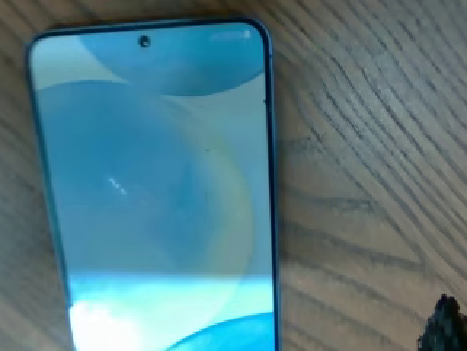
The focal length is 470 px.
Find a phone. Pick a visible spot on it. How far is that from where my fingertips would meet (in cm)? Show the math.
Where the fingertips would meet: pixel (202, 332), depth ≈ 9.5 cm
Phone: pixel (154, 207), depth ≈ 16.6 cm
Forward = object depth − fingertip depth = 16.6 − 9.5 = 7.1 cm
Right of the fingertips ≈ -1.7 cm
Down from the fingertips ≈ -1.9 cm
Straight-line distance = √(forward² + right² + down²) = √(7.1² + (-1.7)² + (-1.9)²) = 7.5 cm
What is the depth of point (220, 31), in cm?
14.9
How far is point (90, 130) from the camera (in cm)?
15.8
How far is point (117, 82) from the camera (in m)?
0.154
